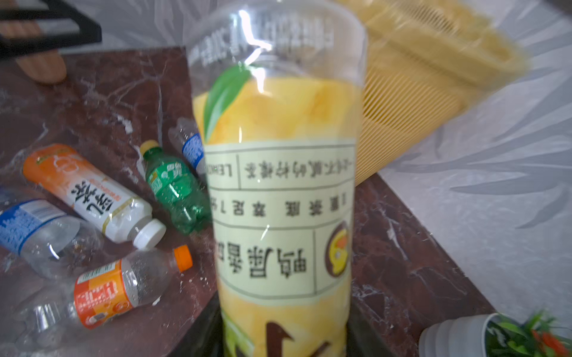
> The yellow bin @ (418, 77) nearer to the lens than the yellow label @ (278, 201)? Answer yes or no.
No
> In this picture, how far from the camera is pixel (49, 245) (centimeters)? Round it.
25 centimeters
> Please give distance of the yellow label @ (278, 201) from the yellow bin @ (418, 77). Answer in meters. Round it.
0.24 meters
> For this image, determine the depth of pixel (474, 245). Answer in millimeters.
440 millimeters
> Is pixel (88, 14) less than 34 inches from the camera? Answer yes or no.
Yes
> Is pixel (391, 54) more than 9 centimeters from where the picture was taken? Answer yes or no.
Yes
